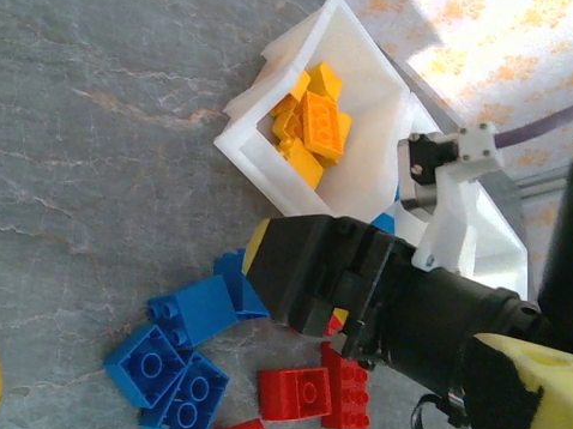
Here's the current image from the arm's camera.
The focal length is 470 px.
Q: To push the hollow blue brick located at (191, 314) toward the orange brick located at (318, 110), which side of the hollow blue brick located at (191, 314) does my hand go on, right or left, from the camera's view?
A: left
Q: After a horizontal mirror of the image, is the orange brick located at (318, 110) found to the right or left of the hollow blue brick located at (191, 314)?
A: left
